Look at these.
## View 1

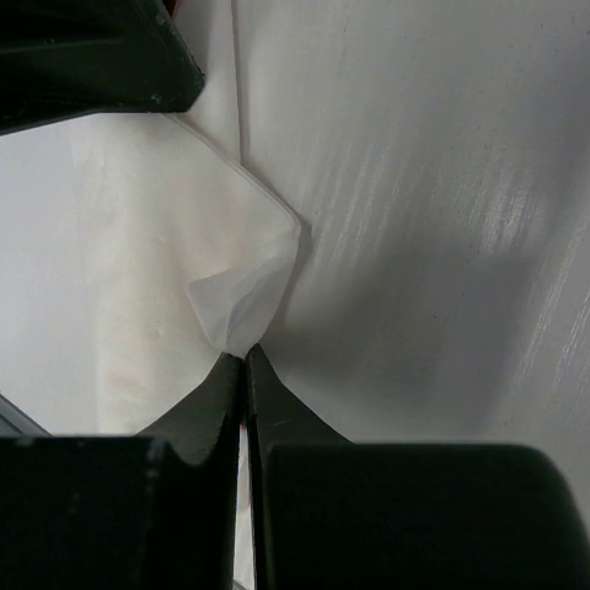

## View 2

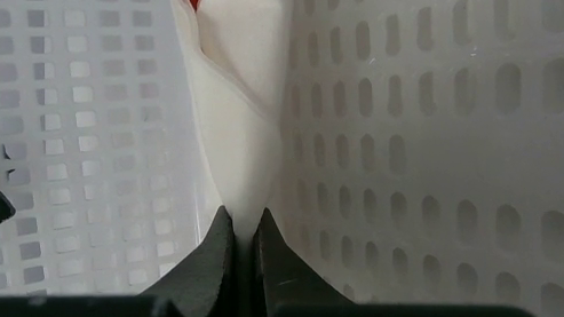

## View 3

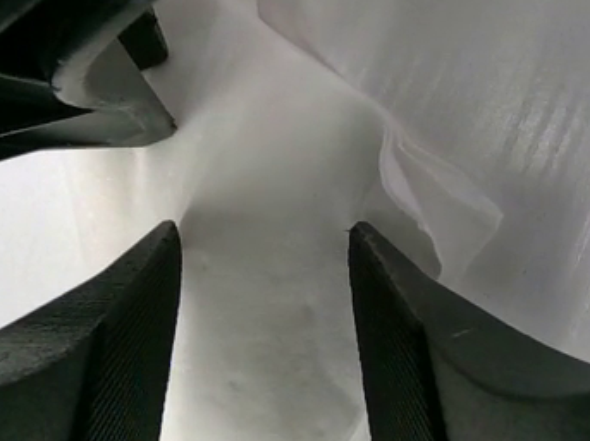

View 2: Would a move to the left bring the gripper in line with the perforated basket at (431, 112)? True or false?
False

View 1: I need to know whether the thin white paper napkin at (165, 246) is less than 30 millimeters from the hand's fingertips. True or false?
False

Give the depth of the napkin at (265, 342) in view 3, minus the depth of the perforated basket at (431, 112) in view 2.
42 millimeters

